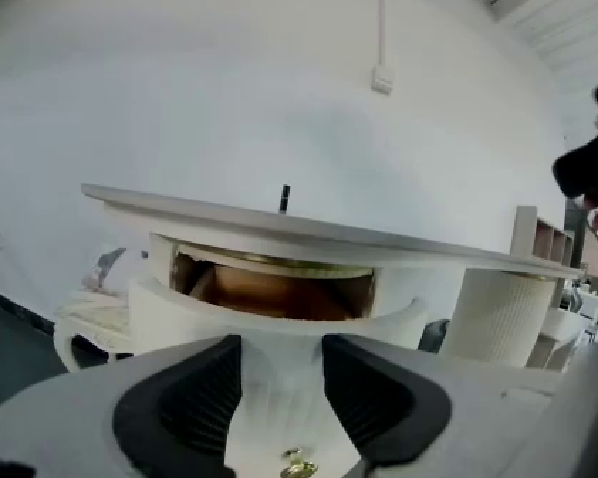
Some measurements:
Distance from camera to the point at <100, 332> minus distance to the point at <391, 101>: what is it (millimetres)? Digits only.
-330
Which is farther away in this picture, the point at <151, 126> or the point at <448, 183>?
point at <448, 183>
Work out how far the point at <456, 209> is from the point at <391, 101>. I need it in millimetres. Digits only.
544
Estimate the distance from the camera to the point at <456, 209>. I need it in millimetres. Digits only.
845
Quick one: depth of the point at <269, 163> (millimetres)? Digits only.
684
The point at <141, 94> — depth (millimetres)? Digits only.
567
